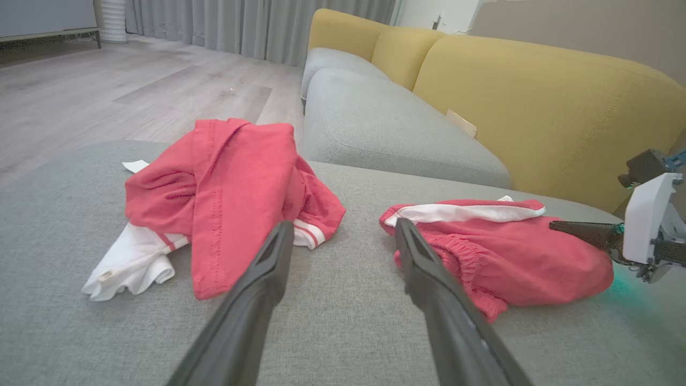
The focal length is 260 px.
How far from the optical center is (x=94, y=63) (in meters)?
1.736

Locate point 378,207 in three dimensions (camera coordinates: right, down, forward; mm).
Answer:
(43, 2, 329)

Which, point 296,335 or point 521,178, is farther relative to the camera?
point 521,178

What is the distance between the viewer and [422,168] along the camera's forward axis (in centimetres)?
65.4

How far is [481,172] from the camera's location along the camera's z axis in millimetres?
693

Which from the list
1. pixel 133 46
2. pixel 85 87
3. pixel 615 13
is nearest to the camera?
pixel 615 13

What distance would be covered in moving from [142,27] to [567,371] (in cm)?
429.9

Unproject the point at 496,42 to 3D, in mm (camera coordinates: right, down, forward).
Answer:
(601, -645, 1008)

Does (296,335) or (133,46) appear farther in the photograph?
(133,46)

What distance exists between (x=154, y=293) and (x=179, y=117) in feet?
4.699

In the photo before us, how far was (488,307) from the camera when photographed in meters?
0.202

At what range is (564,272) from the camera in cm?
23.4

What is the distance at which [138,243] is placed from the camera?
0.627 feet

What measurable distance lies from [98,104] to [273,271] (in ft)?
5.736

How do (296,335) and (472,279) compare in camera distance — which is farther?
(472,279)

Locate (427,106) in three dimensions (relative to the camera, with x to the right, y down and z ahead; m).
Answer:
(0.349, -0.412, 1.089)

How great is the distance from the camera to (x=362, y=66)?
1.857 metres

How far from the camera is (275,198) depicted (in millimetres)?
185

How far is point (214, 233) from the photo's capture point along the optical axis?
174mm

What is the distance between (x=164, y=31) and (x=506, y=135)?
3.835m

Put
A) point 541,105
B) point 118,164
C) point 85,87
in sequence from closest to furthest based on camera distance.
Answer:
1. point 118,164
2. point 541,105
3. point 85,87

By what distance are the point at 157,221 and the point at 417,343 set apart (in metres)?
0.212

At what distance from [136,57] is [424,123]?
101.42 inches
